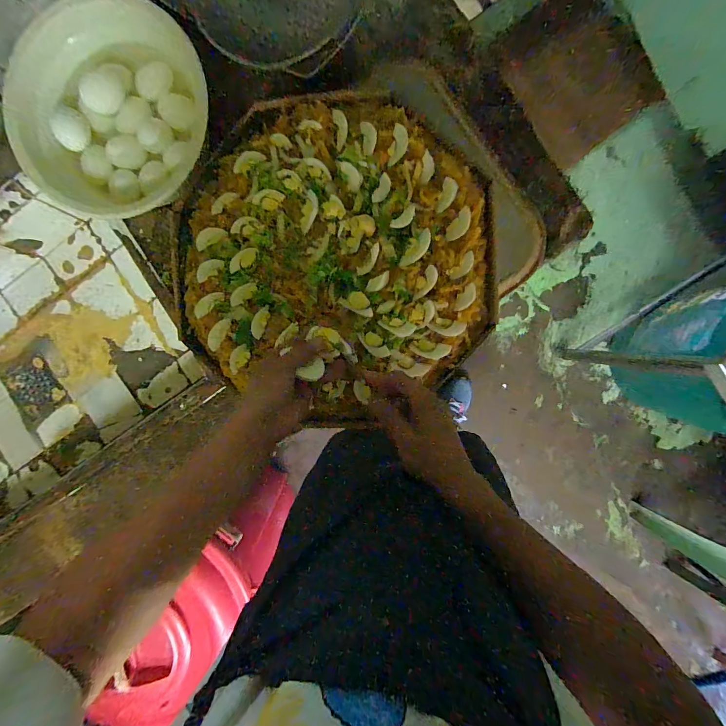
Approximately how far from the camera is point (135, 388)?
0.659 meters

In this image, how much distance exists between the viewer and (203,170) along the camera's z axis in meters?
0.459

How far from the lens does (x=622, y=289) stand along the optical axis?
1156 millimetres

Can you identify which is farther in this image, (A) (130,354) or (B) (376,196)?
(A) (130,354)

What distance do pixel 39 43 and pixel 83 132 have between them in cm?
9.5

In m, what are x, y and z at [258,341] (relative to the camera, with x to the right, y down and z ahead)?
(-0.133, -0.027, 0.464)

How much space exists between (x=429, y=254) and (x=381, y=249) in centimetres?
5.8

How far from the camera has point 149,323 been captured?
650mm

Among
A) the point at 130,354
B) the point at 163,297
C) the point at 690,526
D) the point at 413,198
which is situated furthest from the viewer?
the point at 690,526

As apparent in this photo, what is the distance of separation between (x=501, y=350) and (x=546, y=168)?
32.81 inches

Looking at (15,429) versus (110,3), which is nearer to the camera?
(110,3)

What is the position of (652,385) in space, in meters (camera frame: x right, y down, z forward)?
(0.945, 0.074, 1.180)

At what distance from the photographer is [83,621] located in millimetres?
562

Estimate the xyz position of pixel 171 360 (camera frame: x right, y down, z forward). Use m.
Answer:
(-0.345, -0.004, 0.651)

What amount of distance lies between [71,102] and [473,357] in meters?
1.151

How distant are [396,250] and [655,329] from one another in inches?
40.78

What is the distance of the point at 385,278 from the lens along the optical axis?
44.1 centimetres

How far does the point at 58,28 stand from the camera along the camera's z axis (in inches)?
17.56

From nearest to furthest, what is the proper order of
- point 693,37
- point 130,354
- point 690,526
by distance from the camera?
point 130,354
point 693,37
point 690,526

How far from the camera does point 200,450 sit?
0.540m

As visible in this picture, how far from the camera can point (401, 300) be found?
17.38 inches

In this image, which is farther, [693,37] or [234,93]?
[693,37]

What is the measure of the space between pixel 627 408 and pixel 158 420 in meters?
1.397
